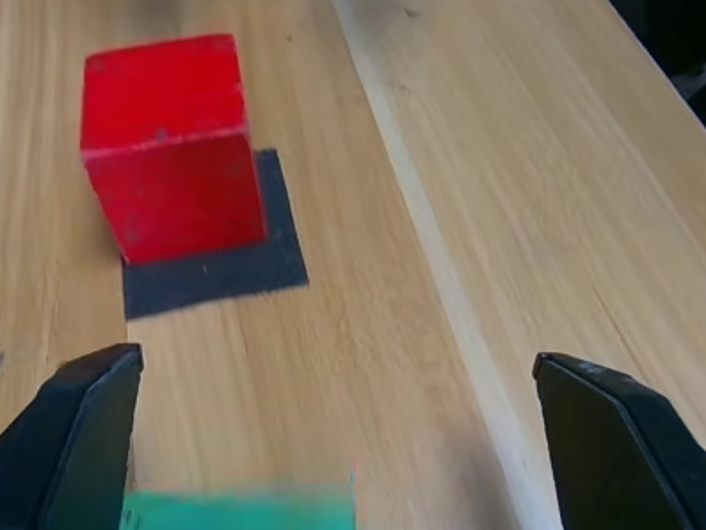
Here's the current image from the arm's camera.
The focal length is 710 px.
<question>How big is the red block seen at 164,139 along its longest side? Tell me briefly.</question>
<answer>Best guess, 57 millimeters.</answer>
<question>need width of the red block seen at 164,139
Tell me briefly.</question>
<answer>Somewhere near 40 millimeters.</answer>
